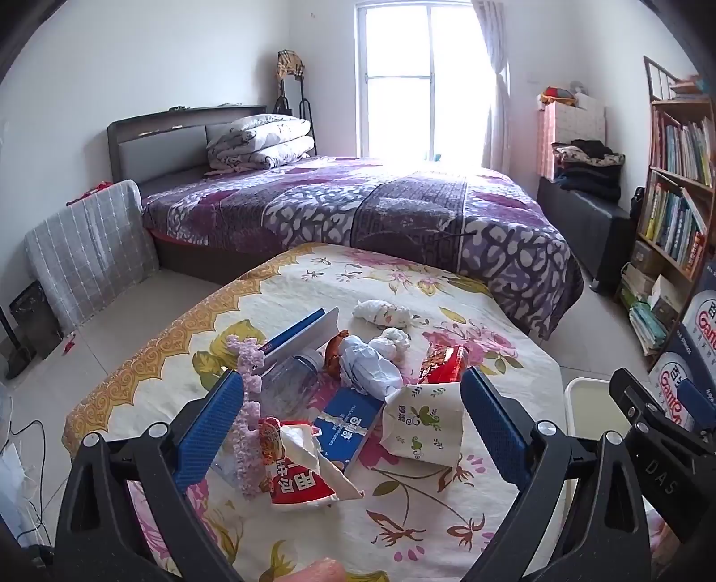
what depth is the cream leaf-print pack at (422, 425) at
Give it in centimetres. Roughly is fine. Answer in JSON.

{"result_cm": 24}

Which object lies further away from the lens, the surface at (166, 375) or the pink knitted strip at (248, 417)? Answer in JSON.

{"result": "surface at (166, 375)"}

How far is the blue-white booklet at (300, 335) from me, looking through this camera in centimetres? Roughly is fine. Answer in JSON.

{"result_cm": 31}

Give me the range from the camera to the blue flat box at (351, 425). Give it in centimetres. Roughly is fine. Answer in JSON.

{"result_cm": 26}

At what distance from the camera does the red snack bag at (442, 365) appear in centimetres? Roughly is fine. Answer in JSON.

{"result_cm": 29}

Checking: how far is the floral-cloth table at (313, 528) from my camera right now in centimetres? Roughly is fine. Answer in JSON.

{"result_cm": 18}

